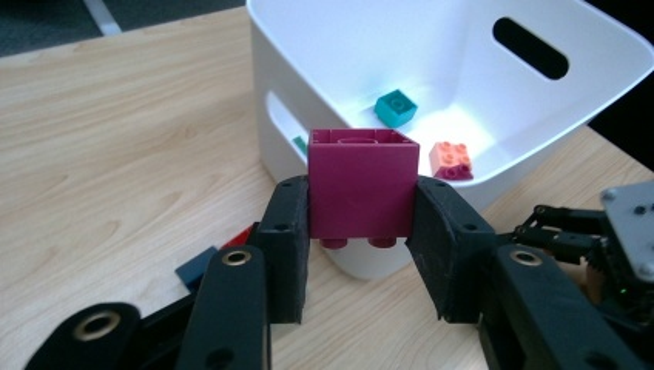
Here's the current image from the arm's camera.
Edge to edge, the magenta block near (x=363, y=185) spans 3 centimetres.
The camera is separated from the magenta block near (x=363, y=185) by 10 centimetres.
